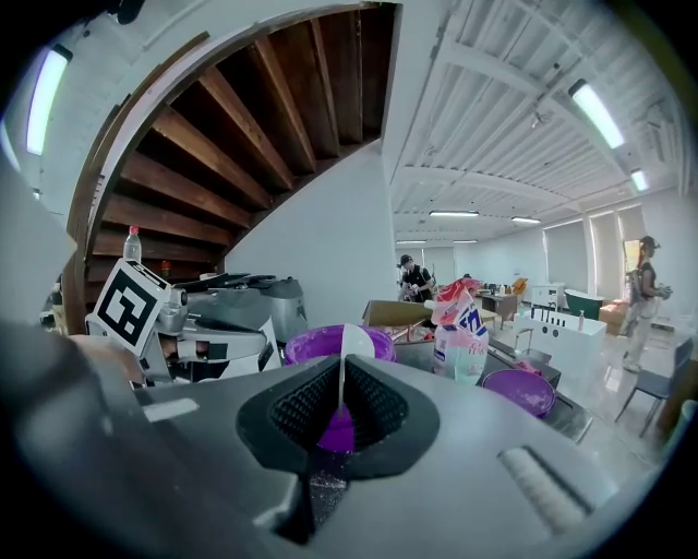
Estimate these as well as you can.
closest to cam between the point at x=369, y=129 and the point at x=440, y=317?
the point at x=440, y=317

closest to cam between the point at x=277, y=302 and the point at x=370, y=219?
the point at x=277, y=302

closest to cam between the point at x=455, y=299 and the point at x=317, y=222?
the point at x=455, y=299

